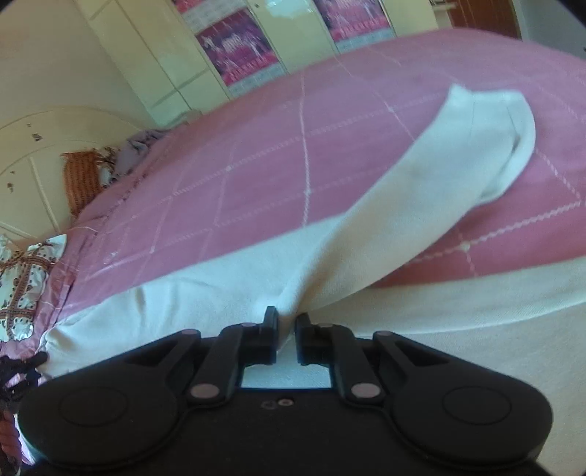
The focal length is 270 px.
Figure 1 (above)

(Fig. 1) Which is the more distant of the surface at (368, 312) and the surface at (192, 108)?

the surface at (192, 108)

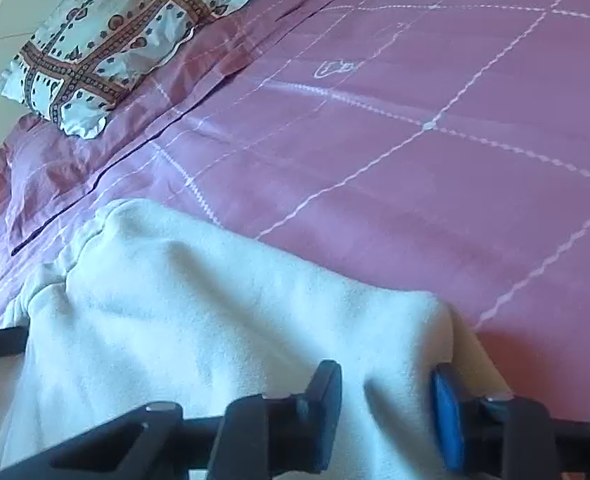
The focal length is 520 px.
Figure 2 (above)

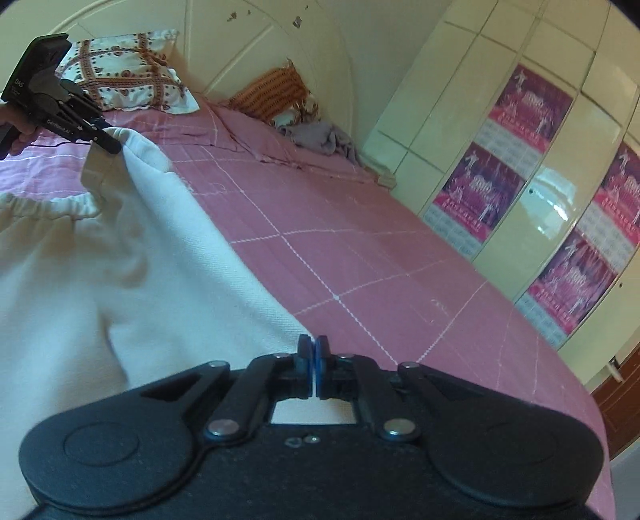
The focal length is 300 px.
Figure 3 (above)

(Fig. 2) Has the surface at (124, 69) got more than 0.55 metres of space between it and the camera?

Yep.

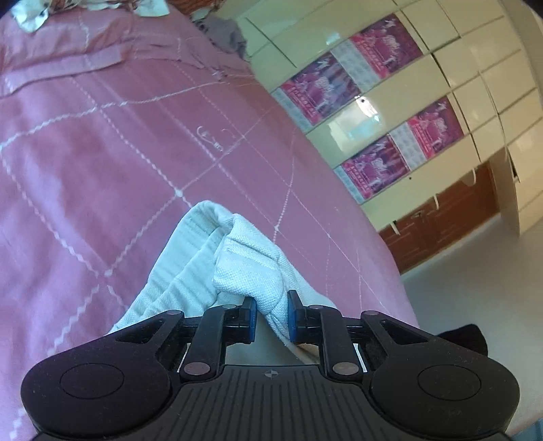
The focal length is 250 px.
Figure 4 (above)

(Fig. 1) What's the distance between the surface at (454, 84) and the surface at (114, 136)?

1.803 metres

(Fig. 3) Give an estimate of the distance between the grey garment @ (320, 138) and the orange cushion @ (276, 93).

Estimated: 0.280 metres.

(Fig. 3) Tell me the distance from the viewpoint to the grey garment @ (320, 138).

Roughly 1.227 metres from the viewpoint.

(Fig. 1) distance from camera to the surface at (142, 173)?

1.021 metres, roughly.

